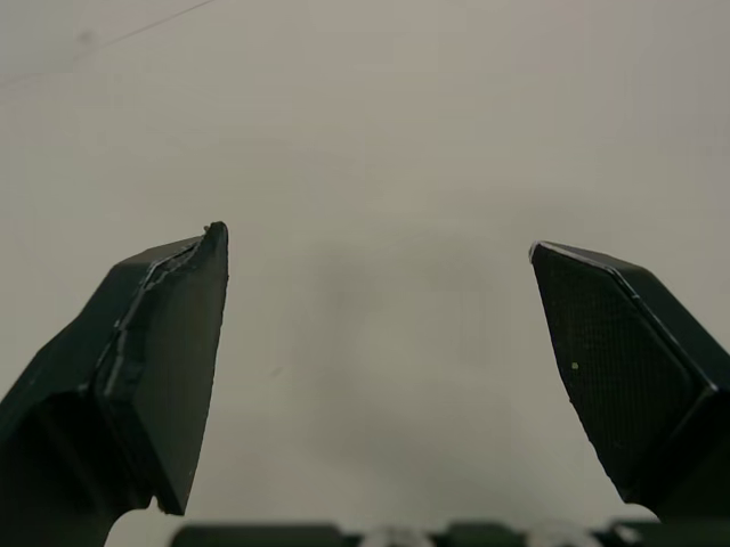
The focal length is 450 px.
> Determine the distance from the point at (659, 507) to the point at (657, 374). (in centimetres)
2.0 centimetres.
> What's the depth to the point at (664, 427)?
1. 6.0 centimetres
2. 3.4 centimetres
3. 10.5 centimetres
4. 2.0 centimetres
1
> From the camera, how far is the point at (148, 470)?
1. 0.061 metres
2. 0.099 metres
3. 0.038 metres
1
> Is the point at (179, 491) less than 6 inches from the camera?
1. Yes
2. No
1
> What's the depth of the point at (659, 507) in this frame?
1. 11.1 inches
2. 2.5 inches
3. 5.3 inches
2
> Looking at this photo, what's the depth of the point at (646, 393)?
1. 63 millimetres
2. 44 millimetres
1
